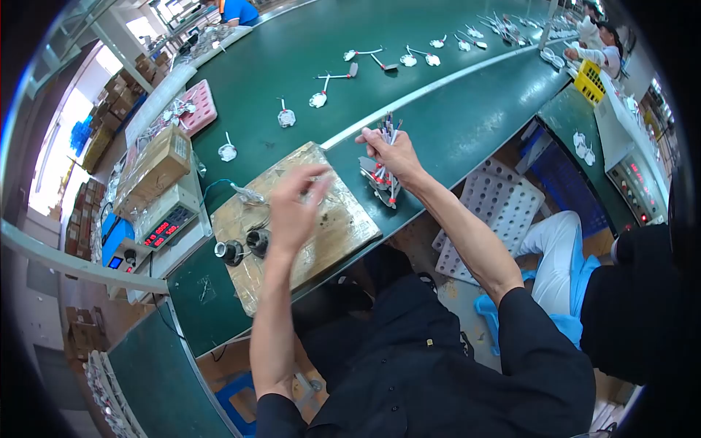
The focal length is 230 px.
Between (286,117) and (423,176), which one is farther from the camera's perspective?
(286,117)

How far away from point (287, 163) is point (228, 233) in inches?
8.68

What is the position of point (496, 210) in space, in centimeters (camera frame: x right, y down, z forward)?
(67.8, -3.8, 84.7)

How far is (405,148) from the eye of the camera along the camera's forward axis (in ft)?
1.180

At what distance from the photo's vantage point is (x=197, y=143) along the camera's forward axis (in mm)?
646

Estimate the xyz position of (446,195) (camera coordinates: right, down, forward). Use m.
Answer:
(0.165, -0.038, 0.344)

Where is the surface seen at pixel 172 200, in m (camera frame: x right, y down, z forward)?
(-0.408, -0.043, 0.411)

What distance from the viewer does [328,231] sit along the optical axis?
1.456ft

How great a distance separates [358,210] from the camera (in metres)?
0.448

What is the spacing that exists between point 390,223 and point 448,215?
0.133m

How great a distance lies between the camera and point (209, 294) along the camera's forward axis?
0.463m

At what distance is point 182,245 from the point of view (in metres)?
0.490

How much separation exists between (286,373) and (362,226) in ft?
1.022

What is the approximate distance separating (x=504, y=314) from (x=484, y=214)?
2.398 feet

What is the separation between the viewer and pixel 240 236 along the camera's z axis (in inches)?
18.65

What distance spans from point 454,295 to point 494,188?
58.9 cm

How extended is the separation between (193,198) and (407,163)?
0.520 metres

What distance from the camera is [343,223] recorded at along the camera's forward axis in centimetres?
44.5

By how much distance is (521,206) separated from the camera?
771 mm
